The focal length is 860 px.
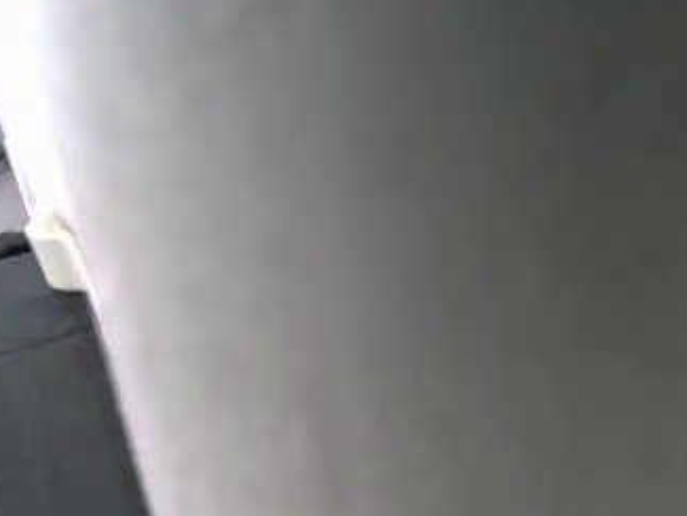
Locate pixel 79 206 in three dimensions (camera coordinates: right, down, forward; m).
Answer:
(-0.016, -0.003, 0.054)

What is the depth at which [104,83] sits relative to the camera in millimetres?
47

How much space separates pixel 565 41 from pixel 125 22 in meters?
0.022

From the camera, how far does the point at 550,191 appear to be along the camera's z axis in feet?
0.134

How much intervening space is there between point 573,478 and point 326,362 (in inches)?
0.59

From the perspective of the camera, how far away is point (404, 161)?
42mm

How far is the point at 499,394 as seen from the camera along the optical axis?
4.4cm

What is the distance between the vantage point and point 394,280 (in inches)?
1.72

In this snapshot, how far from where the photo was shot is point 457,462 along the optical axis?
46 millimetres

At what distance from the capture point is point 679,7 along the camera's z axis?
0.127 ft

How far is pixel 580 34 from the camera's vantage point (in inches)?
1.54

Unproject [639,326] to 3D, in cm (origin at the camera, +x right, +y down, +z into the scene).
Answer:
(1.5, 0.3, 4.2)

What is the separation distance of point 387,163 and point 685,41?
0.015 metres

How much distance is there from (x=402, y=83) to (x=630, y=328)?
0.055ft

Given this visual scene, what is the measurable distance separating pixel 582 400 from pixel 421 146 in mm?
16

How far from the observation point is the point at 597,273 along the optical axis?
0.042 metres

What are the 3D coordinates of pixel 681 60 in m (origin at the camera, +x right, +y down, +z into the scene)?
(0.016, -0.009, 0.039)
